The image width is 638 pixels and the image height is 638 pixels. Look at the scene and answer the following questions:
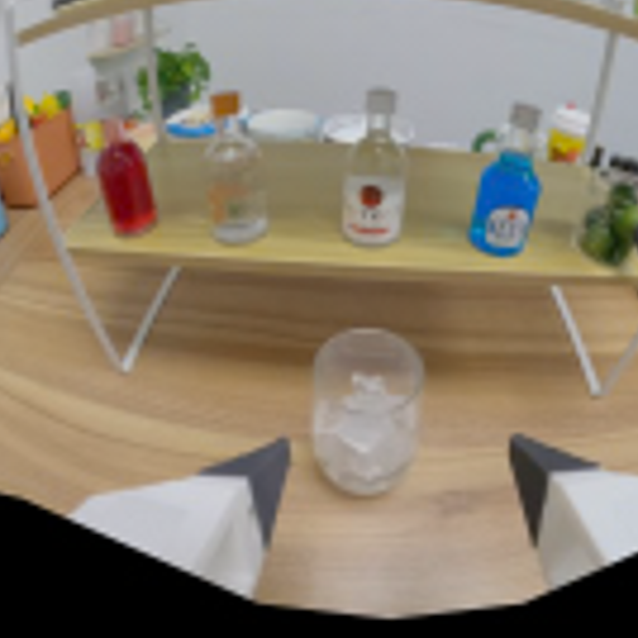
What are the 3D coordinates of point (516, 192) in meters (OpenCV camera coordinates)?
(0.117, -0.073, 0.219)

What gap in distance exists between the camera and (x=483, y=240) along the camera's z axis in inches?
9.86

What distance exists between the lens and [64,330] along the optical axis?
0.432 m

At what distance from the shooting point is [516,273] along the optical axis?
0.799 ft

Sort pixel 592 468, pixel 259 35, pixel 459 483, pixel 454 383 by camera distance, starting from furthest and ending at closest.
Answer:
pixel 259 35, pixel 454 383, pixel 459 483, pixel 592 468

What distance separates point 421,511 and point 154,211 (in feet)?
0.983

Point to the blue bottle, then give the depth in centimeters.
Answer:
[502, 202], 22.6 centimeters

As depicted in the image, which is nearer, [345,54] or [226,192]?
[226,192]

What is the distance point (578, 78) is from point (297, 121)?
1791 mm

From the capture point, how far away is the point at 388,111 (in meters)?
0.209

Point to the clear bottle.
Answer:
(373, 178)

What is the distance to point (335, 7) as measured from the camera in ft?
4.903

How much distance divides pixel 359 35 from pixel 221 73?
71.9 centimetres

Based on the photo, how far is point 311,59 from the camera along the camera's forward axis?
5.552 ft

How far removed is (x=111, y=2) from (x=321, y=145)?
0.883 feet

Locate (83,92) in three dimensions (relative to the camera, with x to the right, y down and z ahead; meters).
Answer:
(-0.461, -0.381, 0.592)

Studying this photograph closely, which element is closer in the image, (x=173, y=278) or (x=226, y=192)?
(x=226, y=192)

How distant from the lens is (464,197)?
1.019 ft

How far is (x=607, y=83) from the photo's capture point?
0.287 meters
